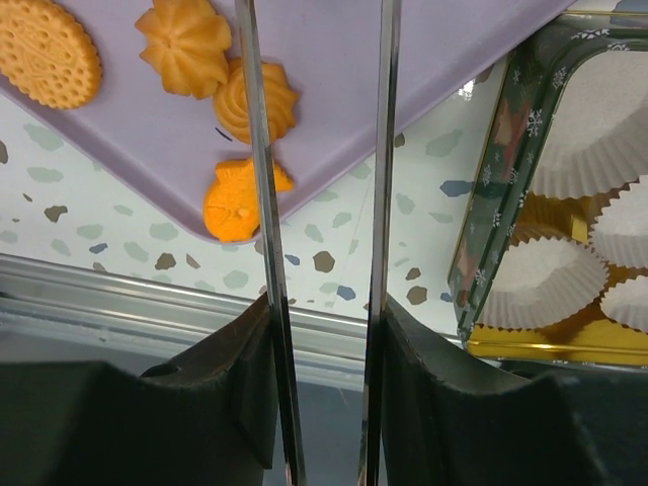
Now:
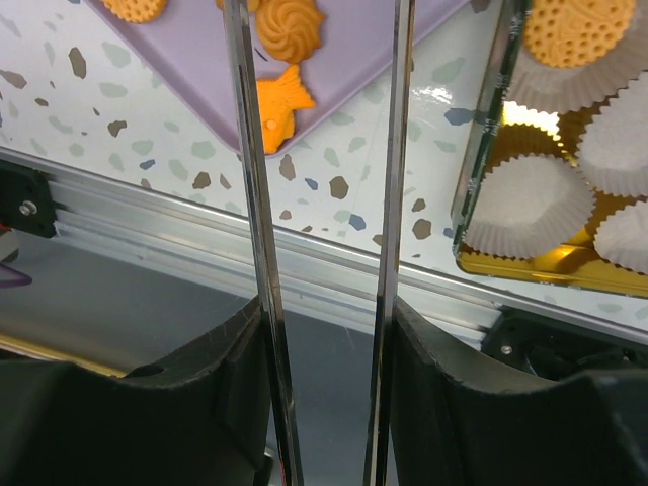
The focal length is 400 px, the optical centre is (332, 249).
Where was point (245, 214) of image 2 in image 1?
[219, 291]
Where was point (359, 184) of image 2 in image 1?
[347, 258]
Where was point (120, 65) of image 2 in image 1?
[51, 148]
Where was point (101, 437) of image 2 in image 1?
on the gripper
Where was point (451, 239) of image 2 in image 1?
[449, 303]
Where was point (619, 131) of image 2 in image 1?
[634, 207]
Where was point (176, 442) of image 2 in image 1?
on the gripper
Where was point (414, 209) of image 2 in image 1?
[408, 277]
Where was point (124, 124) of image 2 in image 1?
[64, 209]
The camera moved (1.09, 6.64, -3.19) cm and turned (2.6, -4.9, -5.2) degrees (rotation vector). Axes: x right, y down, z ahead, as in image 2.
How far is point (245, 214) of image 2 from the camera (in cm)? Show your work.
Match in image 1: (219, 291)
Lens distortion: small
Without the rotation = (219, 291) rotated by (-2.6, 4.9, 5.2) degrees = (251, 300)
Disparity in y = 300 − 214 = 86 px
Pixels from centre = 300 − 249 = 51 px
Depth = (focal length × move down − pixels from centre × move ahead) ÷ disparity = (400 × 6.64 − 51 × (-3.19)) ÷ 86 = (2656 − (-162.69)) ÷ 86 = 2818.69 ÷ 86 = 32.8 cm
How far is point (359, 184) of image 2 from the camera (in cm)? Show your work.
Match in image 1: (347, 258)
Lens distortion: small
Without the rotation = (347, 258) rotated by (-2.6, 4.9, 5.2) degrees = (380, 279)
Disparity in y = 279 − 184 = 95 px
Pixels from centre = 279 − 249 = 30 px
Depth = (focal length × move down − pixels from centre × move ahead) ÷ disparity = (400 × 6.64 − 30 × (-3.19)) ÷ 95 = (2656 − (-95.7)) ÷ 95 = 2751.7 ÷ 95 = 29.0 cm
